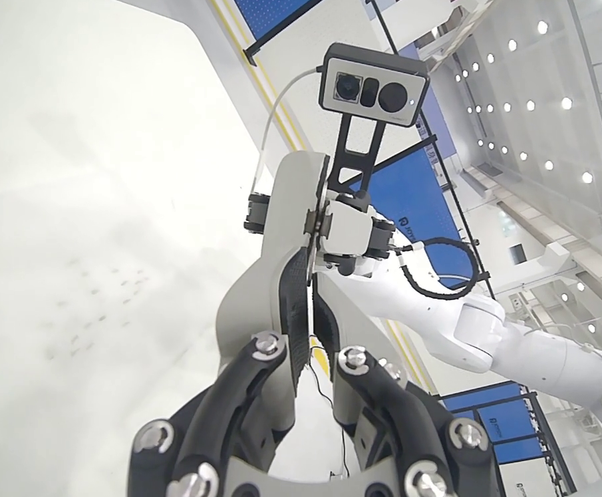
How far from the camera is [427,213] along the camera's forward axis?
9.902 ft

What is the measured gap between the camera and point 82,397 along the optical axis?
0.246 metres

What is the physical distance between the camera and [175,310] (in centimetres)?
36.0

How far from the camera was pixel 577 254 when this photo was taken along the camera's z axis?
15.932 feet

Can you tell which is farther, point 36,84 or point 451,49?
point 451,49

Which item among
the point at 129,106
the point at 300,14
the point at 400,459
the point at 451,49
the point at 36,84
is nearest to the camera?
the point at 400,459

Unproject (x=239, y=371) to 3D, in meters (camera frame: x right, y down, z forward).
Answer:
(-0.017, 0.033, 0.084)

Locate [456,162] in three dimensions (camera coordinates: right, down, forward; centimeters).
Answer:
(333.2, -185.7, 675.2)

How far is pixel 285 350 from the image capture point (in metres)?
0.092

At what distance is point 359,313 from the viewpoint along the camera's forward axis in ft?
0.361

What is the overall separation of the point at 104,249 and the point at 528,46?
6773 millimetres

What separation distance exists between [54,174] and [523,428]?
3110mm

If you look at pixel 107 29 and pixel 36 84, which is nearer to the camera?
pixel 36 84

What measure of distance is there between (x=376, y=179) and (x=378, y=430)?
312.8 centimetres

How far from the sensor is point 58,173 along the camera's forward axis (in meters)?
0.305

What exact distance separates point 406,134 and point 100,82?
2.829m

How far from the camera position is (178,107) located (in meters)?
0.520
